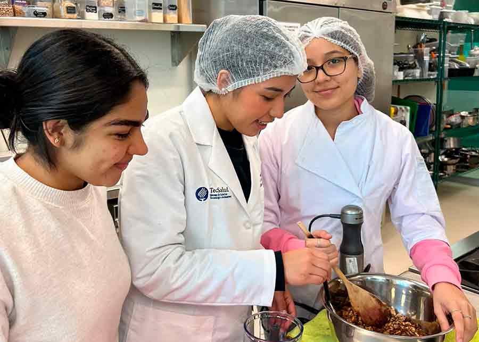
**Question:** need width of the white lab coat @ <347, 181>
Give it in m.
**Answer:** Around 0.5 m across.

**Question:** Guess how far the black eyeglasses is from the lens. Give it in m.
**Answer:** The black eyeglasses sits about 1.5 m away.

